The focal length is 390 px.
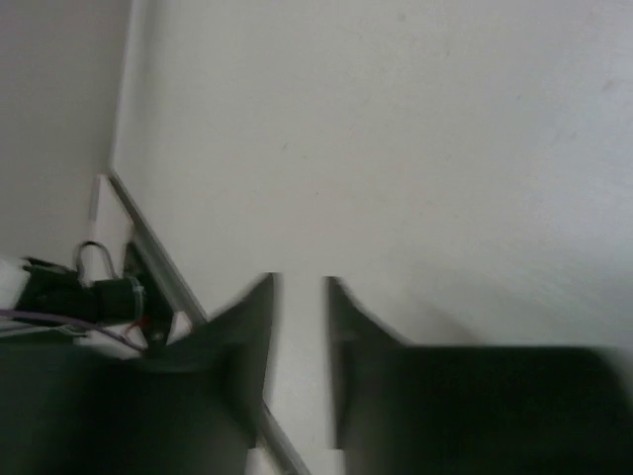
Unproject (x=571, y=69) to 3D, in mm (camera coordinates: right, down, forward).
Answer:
(105, -72, 159)

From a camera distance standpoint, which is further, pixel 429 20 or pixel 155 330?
pixel 155 330

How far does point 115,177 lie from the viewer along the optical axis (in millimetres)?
658

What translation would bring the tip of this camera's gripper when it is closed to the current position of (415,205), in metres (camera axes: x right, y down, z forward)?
(0.062, -0.038, 0.066)

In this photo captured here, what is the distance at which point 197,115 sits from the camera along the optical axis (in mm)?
414

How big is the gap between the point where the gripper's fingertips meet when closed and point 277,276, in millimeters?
167

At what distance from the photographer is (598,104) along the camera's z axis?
0.152 metres

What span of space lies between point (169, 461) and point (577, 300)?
6.57 inches

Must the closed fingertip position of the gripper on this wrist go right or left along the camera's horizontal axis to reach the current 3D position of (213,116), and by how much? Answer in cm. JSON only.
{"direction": "left", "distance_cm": 9.8}

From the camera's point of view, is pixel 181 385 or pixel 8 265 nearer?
pixel 181 385

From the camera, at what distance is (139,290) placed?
20.58 inches

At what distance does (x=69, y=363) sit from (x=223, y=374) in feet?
0.117

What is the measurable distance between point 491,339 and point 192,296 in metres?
0.337

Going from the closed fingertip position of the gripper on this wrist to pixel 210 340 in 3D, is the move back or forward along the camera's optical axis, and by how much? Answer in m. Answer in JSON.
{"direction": "back", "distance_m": 0.066}

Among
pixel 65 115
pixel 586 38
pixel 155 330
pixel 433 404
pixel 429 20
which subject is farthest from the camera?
pixel 65 115

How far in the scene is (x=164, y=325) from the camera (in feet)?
1.595

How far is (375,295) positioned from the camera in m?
0.238

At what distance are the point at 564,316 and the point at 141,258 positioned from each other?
1.691ft

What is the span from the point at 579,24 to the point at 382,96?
0.101 meters

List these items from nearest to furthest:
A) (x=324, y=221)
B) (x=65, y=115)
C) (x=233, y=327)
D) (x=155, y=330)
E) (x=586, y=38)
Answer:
(x=233, y=327)
(x=586, y=38)
(x=324, y=221)
(x=155, y=330)
(x=65, y=115)

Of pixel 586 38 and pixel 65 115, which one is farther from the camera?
pixel 65 115

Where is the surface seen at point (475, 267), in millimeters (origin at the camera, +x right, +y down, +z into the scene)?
(79, 12, 191)

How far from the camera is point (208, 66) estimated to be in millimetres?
394

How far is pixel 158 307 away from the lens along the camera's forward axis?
499mm

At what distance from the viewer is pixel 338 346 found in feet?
0.300

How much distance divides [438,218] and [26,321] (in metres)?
0.452

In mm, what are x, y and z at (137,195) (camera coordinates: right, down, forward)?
(-264, -71, 570)
